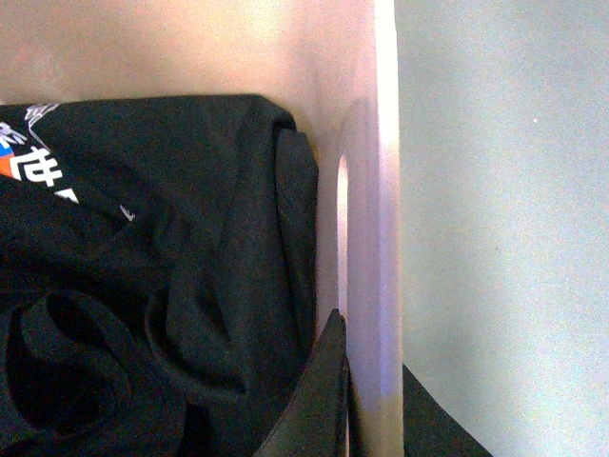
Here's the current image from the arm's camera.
the point at column 141, row 123 to the point at column 252, row 92 straight line (cm): 6
the point at column 246, row 247 camera distance (cm): 17
the point at column 252, row 92 depth (from camera) (cm): 20
camera range to the point at column 77, row 317 (cm): 20
depth at the point at column 141, row 123 (cm): 21
range to the point at column 300, row 144 (cm): 18
